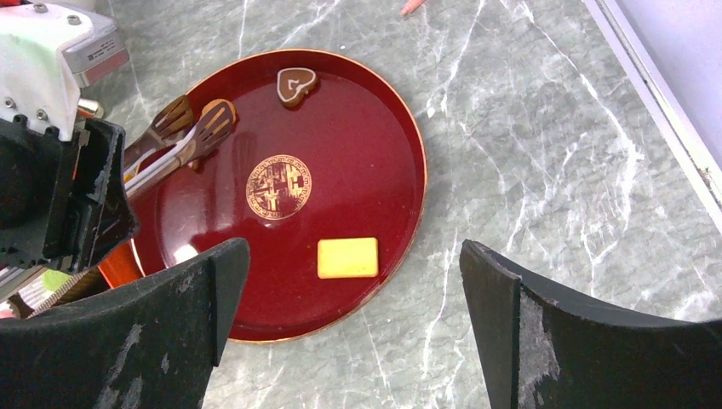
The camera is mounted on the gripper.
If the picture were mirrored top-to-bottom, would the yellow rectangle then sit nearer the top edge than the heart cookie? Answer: Yes
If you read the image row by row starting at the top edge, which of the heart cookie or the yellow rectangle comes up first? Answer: The heart cookie
